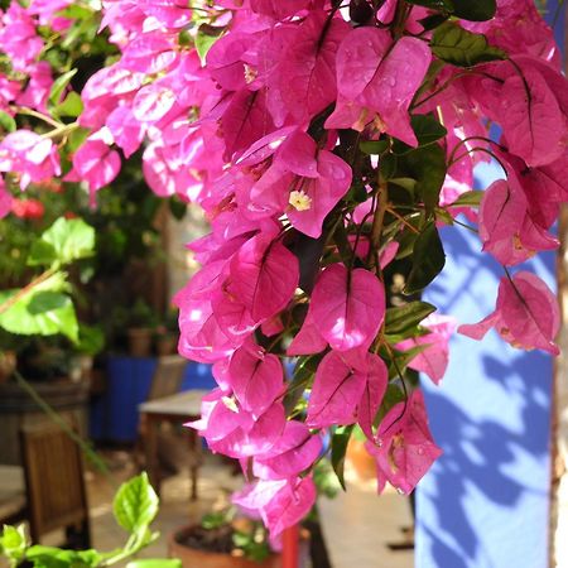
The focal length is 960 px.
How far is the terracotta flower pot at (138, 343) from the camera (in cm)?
708.2
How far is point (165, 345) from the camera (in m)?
7.164
